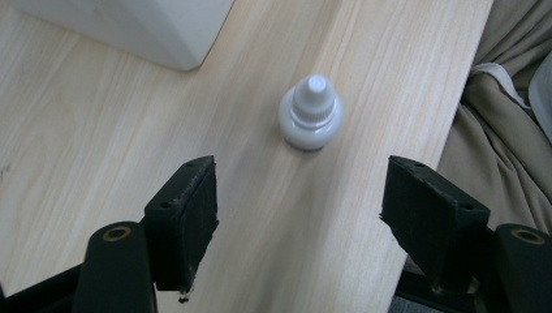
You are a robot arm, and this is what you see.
How far is the dropper bottle located at [311, 114] away from the point at [219, 161]?
8.3 cm

How far is the point at [219, 31] away from the point at [339, 185]?
13.0 cm

How far is the point at [285, 17] away from the point at [154, 124]?
11.5 cm

How far is the point at [242, 178] away from the point at [82, 78]?
13.3 cm

what is distance of the point at [285, 17] to the camera
19.3 cm

Identify whichever of the dropper bottle located at [311, 114] and the point at [154, 124] lies farther from the camera.
the point at [154, 124]

How far does the camera sit from the point at [339, 185]?
17.8 cm

For this image, determine the depth of the point at [219, 31].
19.2 cm

